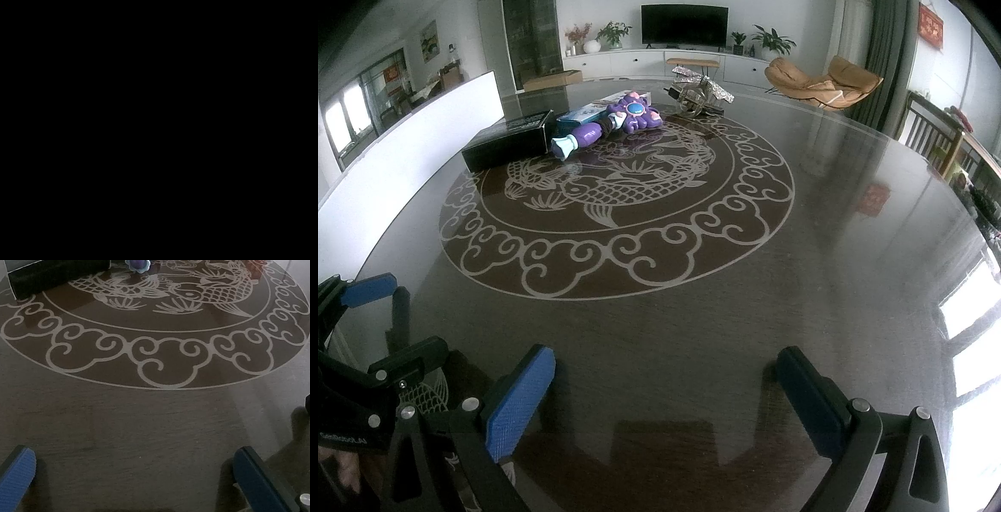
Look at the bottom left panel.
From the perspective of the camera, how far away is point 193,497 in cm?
9.9

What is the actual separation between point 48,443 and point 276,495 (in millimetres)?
106

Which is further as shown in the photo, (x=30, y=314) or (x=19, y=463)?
(x=30, y=314)

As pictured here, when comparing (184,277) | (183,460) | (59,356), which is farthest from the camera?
(184,277)

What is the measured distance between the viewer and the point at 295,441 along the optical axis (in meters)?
0.117

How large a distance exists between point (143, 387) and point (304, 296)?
0.221m

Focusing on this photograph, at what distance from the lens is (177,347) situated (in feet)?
0.494

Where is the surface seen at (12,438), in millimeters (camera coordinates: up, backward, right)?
(-29, -106, -75)

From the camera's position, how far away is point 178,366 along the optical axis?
14.1 cm

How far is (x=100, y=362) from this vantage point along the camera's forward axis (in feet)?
0.456

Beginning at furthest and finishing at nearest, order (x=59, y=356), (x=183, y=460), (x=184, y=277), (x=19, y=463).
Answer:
(x=184, y=277) > (x=59, y=356) > (x=183, y=460) > (x=19, y=463)

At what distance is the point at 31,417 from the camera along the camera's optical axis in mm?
115

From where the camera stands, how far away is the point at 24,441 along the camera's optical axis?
0.351 ft

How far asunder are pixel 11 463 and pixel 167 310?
0.145 m

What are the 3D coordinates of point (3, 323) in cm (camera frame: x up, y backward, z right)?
(5.1, -15.7, -12.1)

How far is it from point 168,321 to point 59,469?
0.399 ft

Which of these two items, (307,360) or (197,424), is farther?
(307,360)

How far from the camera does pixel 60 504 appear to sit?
92 millimetres

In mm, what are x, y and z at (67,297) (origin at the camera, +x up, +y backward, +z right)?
(74, -177, -72)

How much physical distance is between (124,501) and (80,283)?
181 millimetres

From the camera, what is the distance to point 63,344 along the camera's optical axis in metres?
0.146

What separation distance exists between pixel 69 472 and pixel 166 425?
5.4 cm
